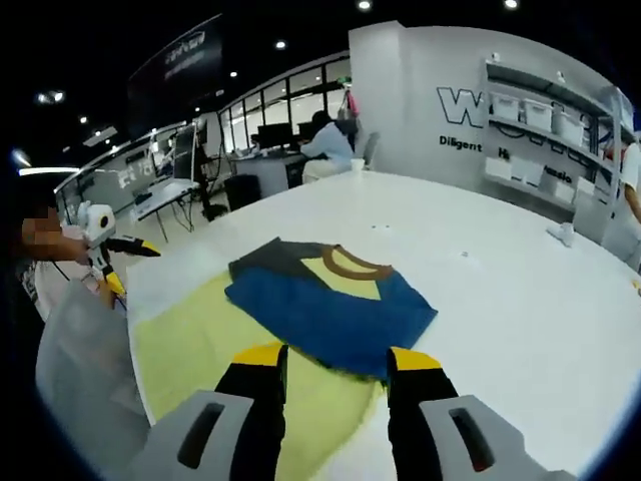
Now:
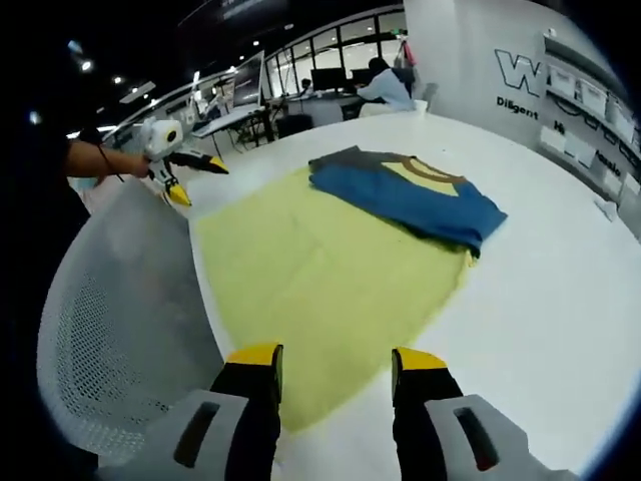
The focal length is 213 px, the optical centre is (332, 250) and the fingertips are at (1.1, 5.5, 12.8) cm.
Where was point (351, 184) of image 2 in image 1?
[263, 299]
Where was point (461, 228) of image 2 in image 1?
[374, 352]
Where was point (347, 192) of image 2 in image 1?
[258, 310]
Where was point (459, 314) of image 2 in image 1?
[361, 448]
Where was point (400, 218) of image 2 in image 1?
[306, 347]
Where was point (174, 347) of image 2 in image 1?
out of view
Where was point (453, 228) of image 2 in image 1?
[362, 357]
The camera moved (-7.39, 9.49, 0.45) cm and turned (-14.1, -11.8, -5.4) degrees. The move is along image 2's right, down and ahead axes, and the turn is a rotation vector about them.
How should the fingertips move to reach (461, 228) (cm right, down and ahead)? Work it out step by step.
In image 1: (374, 352)
Lens distortion: too large to triangulate
Estimated depth: about 22.0 cm
Right of the camera: about 15.3 cm
Down from the camera: about -2.5 cm
From the fingertips = (right, down, depth) - fingertips = (15.3, -2.5, 22.0) - (1.1, 5.5, 12.8) = (14.2, -8.0, 9.2) cm
Would the fingertips close on that exact spot? no
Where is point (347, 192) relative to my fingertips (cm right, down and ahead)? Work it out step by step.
In image 1: (258, 310)
Lens distortion: too large to triangulate
Estimated depth: about 32.0 cm
Right of the camera = (x - centre x) * depth / focal length = (347 - 332) * 32.0 / 213 = 2.3 cm
Down from the camera = (y - centre y) * depth / focal length = (192 - 250) * 32.0 / 213 = -8.7 cm
From the fingertips = (right, down, depth) - fingertips = (2.3, -8.7, 32.0) - (1.1, 5.5, 12.8) = (1.2, -14.2, 19.2) cm
Would the fingertips close on that exact spot? no
